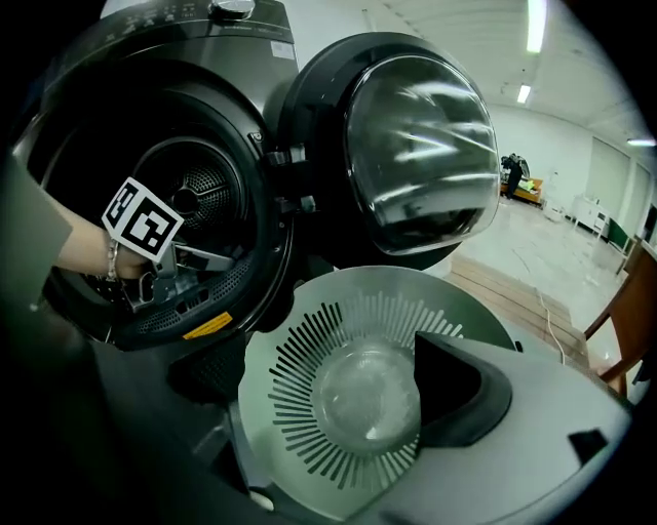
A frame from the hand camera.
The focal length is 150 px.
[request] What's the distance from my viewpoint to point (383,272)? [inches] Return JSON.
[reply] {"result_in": 10.7}
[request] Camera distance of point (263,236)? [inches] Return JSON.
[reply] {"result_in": 9.9}
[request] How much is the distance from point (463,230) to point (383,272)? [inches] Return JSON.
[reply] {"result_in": 7.2}
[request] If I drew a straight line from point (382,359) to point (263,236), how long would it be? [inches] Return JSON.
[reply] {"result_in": 17.2}
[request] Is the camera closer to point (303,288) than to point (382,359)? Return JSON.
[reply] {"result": true}
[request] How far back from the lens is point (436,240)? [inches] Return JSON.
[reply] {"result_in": 8.7}
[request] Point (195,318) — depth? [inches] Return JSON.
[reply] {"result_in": 8.7}
